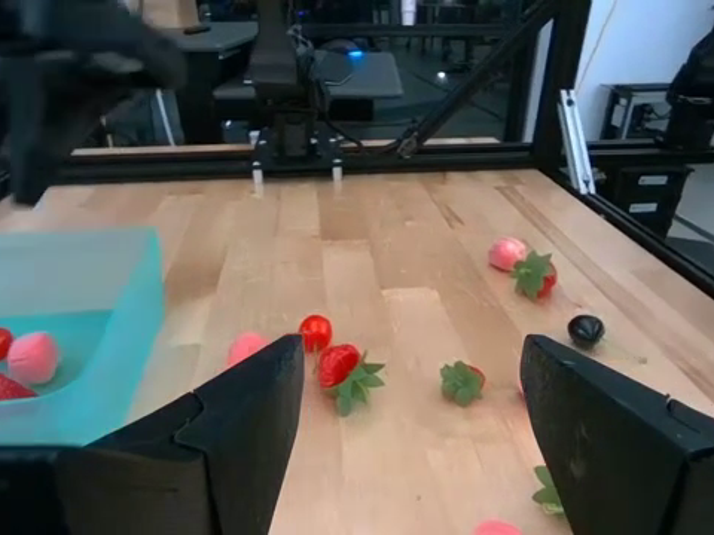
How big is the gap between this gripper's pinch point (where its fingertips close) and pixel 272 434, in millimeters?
39

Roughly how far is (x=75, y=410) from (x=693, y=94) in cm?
83.0

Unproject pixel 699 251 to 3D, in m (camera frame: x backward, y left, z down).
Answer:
(-2.246, -1.650, -0.076)

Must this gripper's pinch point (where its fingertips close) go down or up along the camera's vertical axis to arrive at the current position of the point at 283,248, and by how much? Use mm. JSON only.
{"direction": "up", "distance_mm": 39}

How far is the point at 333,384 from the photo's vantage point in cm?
29.1

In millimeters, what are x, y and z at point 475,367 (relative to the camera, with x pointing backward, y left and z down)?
(-298, -74, 63)

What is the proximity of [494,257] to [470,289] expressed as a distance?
49mm

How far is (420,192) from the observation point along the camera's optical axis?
0.622m

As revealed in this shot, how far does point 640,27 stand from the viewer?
9.823ft

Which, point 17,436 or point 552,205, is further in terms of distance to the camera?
point 552,205

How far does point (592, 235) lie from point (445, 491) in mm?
373

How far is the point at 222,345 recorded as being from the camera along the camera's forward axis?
0.349 metres

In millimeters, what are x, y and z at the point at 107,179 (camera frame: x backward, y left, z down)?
(-655, 334, -119)

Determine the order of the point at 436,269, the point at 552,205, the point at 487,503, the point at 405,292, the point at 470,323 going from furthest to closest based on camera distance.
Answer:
the point at 552,205 → the point at 436,269 → the point at 405,292 → the point at 470,323 → the point at 487,503

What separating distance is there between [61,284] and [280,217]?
0.760 feet

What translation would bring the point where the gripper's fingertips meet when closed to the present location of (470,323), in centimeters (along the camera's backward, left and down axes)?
(-26.2, -7.5, 2.3)

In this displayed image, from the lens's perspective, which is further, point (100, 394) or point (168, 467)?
point (100, 394)

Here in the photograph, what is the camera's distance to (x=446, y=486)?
24.2 cm

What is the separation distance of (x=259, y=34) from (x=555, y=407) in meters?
0.597

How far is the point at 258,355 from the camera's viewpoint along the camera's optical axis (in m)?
0.091

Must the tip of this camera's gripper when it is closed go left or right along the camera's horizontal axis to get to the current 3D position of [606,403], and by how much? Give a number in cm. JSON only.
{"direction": "right", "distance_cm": 2.5}

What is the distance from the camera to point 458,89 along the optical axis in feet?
2.111

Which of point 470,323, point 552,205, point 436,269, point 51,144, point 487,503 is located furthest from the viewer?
point 552,205

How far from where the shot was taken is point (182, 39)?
37.71 inches

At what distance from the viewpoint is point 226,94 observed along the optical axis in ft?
3.002

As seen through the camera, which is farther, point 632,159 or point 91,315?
point 632,159

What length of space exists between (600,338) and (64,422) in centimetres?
33.1
